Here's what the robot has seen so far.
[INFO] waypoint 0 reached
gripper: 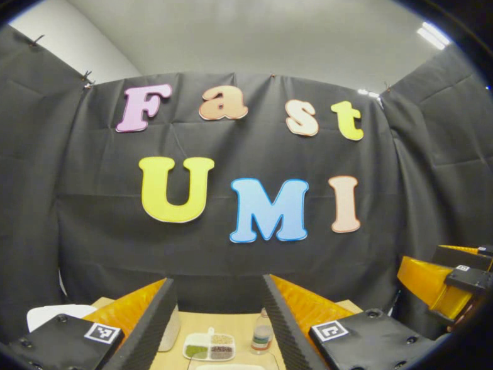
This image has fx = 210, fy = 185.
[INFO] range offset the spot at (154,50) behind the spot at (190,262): 103.6 cm
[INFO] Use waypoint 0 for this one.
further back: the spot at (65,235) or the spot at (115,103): the spot at (115,103)
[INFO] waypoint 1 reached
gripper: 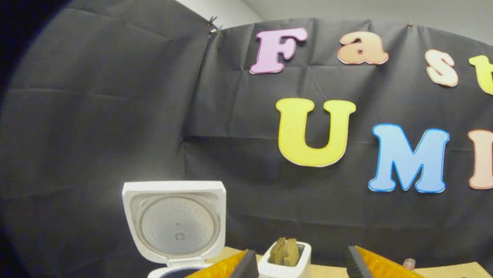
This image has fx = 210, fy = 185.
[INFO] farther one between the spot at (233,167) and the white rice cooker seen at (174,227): the spot at (233,167)
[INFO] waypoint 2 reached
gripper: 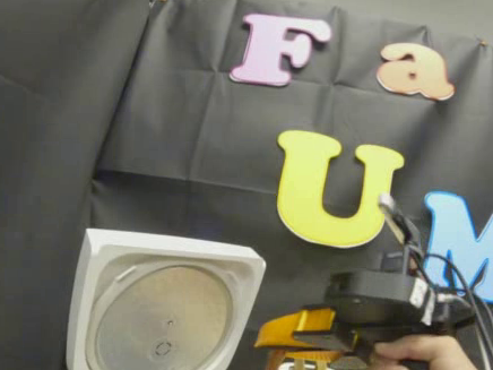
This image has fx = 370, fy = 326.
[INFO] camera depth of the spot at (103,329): 33.8 cm
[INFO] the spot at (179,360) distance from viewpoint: 42.2 cm
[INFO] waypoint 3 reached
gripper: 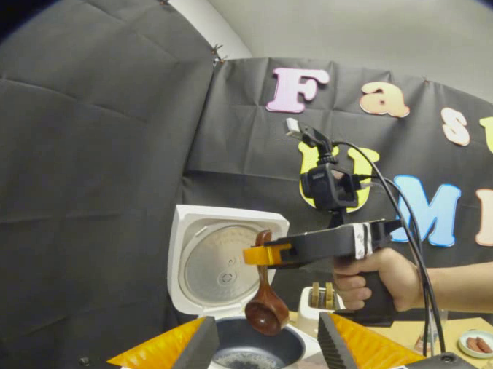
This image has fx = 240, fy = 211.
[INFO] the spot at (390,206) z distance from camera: 86.4 cm
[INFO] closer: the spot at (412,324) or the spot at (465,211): the spot at (412,324)
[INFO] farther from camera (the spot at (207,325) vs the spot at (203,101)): the spot at (203,101)
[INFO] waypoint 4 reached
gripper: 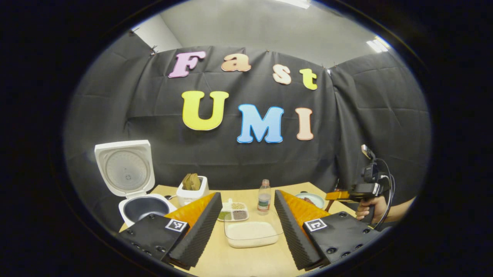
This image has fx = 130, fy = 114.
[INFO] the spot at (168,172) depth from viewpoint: 81.9 cm
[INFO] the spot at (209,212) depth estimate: 9.4 cm
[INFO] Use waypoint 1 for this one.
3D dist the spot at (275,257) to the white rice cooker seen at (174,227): 31.3 cm
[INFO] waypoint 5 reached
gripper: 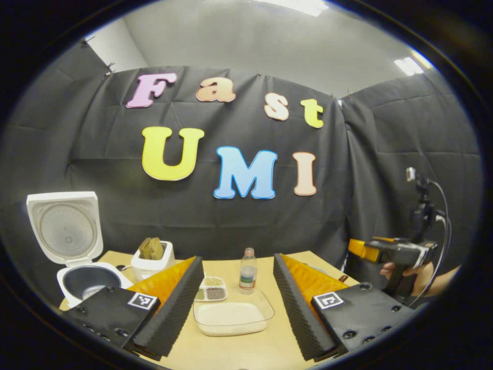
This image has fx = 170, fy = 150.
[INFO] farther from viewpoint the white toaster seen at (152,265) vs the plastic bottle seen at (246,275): the plastic bottle
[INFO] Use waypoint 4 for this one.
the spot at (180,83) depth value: 78.0 cm
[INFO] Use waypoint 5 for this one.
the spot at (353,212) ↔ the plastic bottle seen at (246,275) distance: 92.1 cm
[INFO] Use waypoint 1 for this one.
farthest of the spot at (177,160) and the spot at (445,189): the spot at (177,160)
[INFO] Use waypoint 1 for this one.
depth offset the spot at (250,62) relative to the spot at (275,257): 56.8 cm
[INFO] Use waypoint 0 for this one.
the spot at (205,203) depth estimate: 91.8 cm
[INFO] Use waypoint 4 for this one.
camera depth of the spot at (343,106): 88.0 cm
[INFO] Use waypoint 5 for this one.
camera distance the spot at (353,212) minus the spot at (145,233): 20.7 cm
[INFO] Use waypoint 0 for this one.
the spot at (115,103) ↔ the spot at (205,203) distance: 90.0 cm
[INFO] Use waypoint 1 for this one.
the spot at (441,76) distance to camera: 62.5 cm
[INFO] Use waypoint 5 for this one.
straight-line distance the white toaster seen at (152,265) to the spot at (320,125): 140.3 cm
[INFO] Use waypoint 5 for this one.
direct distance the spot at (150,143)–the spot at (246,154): 56.2 cm
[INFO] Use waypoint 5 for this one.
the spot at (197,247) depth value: 88.5 cm
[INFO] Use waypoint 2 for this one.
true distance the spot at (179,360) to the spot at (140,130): 81.5 cm
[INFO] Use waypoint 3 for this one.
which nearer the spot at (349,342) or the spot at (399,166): the spot at (349,342)
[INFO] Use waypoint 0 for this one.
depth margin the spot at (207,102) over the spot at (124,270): 21.2 cm
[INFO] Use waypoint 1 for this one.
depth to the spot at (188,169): 111.9 cm
